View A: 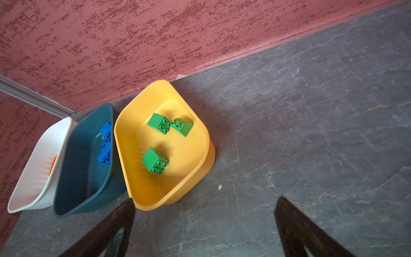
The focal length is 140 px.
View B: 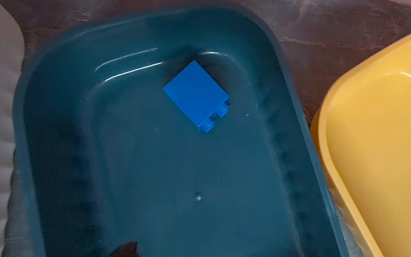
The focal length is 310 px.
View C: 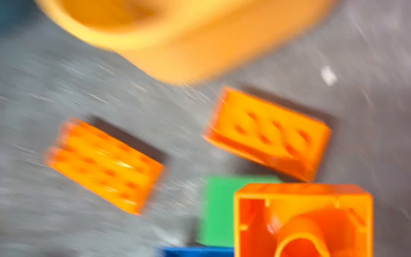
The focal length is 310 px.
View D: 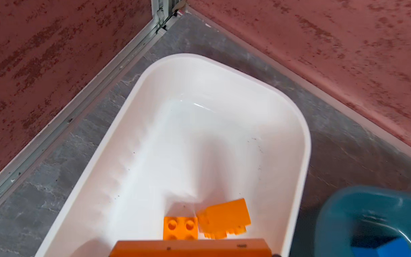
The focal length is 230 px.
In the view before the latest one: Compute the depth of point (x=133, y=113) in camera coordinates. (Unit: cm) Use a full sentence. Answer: From the lens, point (x=133, y=113) is about 22.5 centimeters away.
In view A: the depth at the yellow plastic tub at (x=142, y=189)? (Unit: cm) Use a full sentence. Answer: Measured from the camera, the yellow plastic tub at (x=142, y=189) is 25.7 centimeters away.
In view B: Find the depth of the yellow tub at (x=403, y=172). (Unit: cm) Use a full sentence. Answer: Relative to the camera, the yellow tub at (x=403, y=172) sits at a depth of 25.9 centimeters.
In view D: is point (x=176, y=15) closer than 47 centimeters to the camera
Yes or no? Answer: Yes.
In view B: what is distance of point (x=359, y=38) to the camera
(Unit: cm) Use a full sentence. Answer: Point (x=359, y=38) appears at a camera distance of 27.9 centimeters.
